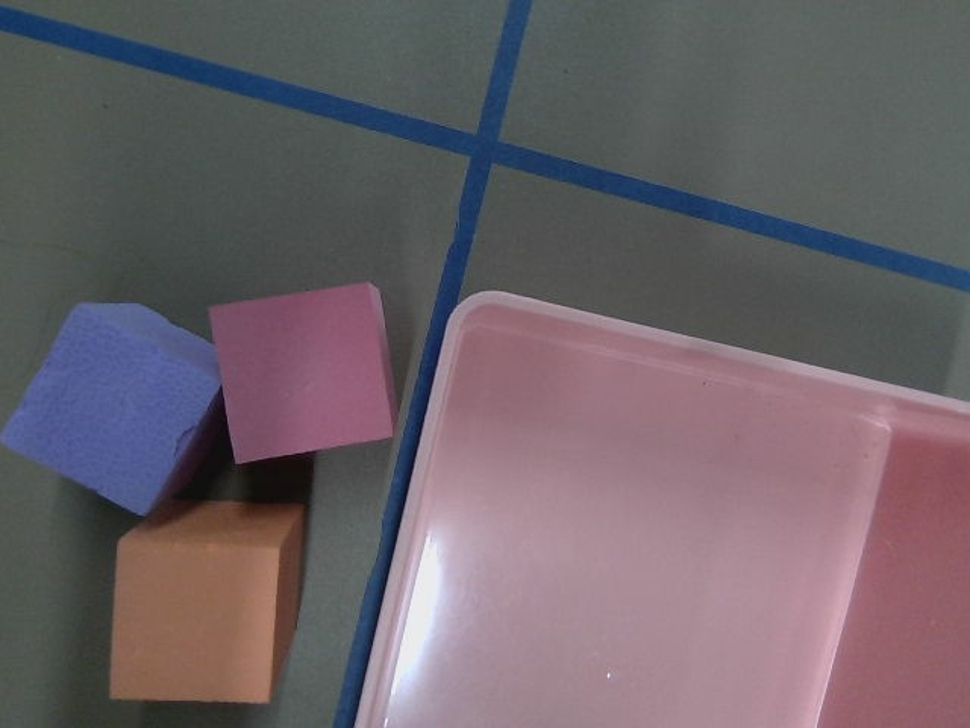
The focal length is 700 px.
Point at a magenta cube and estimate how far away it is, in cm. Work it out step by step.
Position in the image: (305, 360)
Opposite edges: (224, 385), (388, 359)
Size in pixels = √((388 - 224)² + (385 - 359)²) = 166 px
Real size ≈ 5.9 cm
Distance from the camera = focal length · real size / size in pixels = 700 · 5.9 / 166 = 24.9 cm
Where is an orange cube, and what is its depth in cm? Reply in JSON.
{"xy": [206, 577], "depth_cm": 25.8}
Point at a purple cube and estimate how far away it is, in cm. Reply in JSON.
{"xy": [115, 413], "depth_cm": 25.0}
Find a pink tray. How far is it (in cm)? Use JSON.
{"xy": [664, 530], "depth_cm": 33.5}
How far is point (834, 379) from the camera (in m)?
0.24
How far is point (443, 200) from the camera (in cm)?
31.5
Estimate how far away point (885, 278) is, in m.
0.34
